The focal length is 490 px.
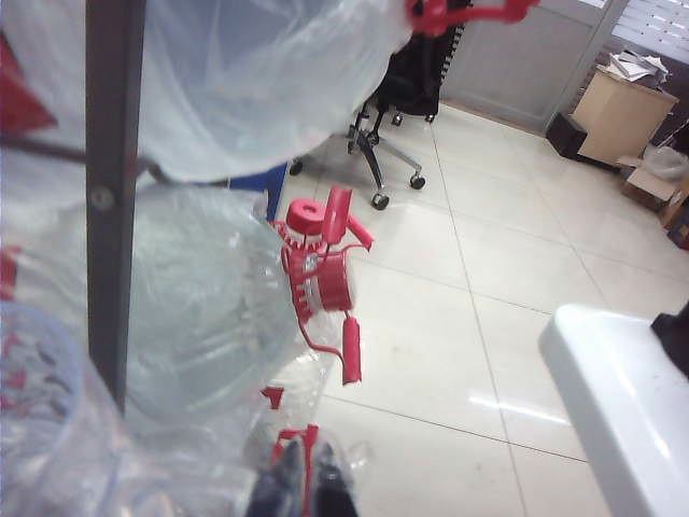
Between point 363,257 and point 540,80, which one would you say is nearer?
point 363,257

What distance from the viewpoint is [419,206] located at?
175.5 cm

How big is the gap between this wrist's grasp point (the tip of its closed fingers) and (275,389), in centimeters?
64.5

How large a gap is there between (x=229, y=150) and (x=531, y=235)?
5.548 ft

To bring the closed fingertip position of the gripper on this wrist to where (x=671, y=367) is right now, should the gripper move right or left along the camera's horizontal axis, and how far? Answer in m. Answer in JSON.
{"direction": "right", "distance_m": 0.167}

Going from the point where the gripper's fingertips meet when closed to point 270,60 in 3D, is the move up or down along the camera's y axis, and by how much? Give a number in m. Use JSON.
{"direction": "up", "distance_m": 0.142}

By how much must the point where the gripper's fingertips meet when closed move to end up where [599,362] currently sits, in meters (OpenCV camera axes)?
(0.129, 0.012, 0.145)

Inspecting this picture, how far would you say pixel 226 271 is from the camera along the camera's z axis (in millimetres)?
406

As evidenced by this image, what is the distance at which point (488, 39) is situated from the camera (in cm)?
257.9

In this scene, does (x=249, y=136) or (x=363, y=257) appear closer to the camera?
(x=249, y=136)

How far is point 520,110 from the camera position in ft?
9.18

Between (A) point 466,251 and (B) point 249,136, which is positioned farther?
(A) point 466,251

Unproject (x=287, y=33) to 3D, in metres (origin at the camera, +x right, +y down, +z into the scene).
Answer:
(-0.034, -0.117, 0.255)

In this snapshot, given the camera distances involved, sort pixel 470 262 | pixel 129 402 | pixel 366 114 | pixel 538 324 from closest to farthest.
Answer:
1. pixel 129 402
2. pixel 538 324
3. pixel 470 262
4. pixel 366 114

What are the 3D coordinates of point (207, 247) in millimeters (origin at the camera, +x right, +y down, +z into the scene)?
(-122, -11, 408)

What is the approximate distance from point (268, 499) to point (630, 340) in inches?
9.29

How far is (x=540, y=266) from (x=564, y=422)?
0.66m

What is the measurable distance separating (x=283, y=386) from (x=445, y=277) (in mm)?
802

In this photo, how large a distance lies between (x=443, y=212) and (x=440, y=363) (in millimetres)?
747

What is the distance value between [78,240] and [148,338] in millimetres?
100

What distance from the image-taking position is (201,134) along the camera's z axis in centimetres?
29.1

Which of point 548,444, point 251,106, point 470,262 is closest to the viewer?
point 251,106

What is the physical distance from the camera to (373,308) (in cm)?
124.9

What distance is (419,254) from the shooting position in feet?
4.95

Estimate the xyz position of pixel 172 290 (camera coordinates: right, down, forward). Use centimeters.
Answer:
(-14.1, 2.4, 38.2)

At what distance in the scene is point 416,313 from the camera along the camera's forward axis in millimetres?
1276

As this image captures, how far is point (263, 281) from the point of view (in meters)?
0.43
